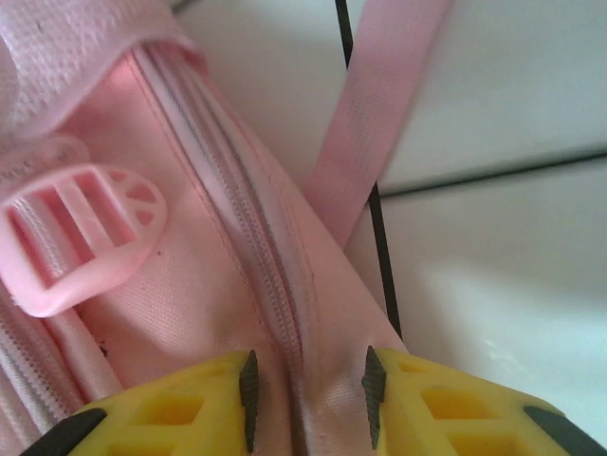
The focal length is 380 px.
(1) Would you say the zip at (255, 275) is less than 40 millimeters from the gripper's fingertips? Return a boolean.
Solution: true
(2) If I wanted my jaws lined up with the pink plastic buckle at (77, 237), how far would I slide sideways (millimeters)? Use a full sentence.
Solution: The sideways correction needed to align the end effector with the pink plastic buckle at (77, 237) is 59 millimeters left.
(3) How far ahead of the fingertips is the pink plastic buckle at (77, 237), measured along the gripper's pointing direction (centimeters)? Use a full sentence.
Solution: Moving straight along its axis, the tool tip reaches the level of the pink plastic buckle at (77, 237) after 1.5 centimeters.
